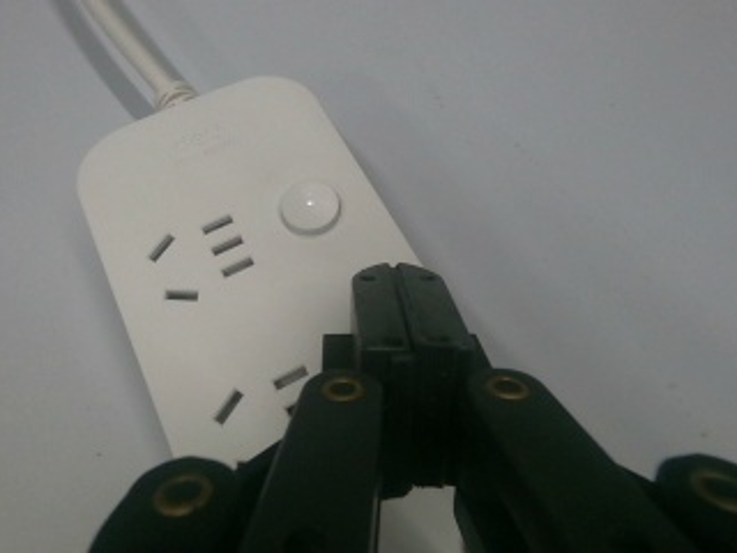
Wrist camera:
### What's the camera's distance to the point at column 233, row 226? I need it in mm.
120 millimetres.

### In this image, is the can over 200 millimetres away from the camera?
Not in view.

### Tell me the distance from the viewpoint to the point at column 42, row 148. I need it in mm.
163 millimetres.

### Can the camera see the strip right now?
Yes.

